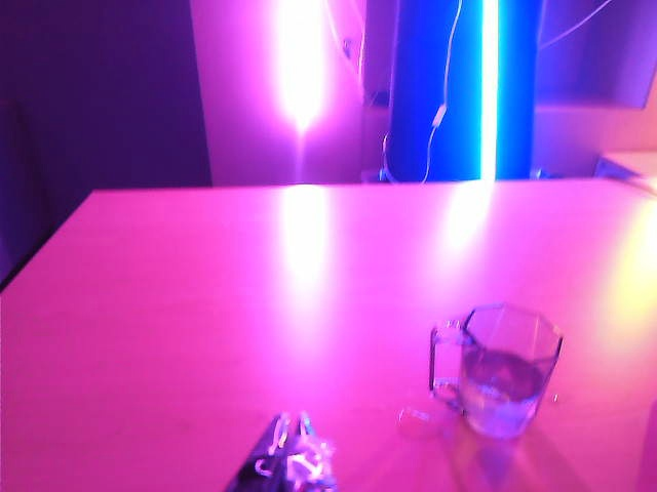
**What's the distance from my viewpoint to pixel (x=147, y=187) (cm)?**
approximately 203.2 cm

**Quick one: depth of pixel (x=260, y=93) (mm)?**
approximately 1451 mm

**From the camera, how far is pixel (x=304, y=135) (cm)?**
approximately 152.5 cm

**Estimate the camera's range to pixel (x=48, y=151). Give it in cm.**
approximately 193.6 cm

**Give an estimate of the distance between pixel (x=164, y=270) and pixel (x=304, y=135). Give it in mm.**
approximately 943 mm

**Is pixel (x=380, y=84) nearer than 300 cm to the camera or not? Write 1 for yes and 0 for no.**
1

